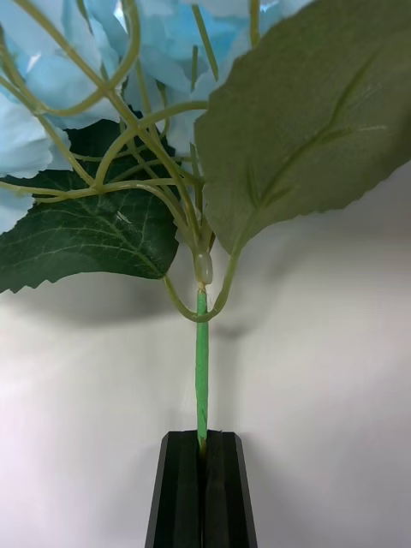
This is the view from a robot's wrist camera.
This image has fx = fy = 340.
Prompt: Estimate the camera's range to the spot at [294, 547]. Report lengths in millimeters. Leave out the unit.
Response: 101

